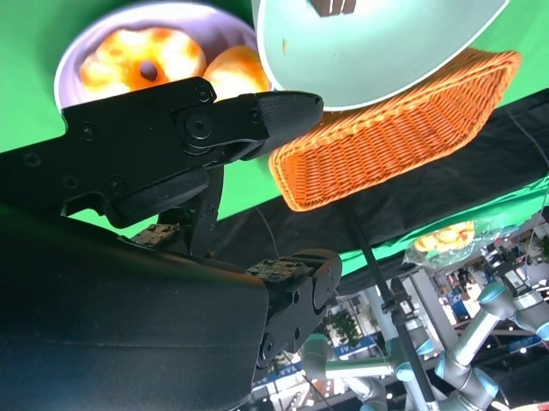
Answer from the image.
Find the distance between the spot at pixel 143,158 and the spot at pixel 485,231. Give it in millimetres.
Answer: 1149 mm
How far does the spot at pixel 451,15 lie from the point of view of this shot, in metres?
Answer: 0.295 m
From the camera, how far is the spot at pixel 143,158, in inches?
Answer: 2.9 in
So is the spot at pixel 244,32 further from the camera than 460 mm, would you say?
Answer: no
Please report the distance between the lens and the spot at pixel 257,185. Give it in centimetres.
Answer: 55.9 cm
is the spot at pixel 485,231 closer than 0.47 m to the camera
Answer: no
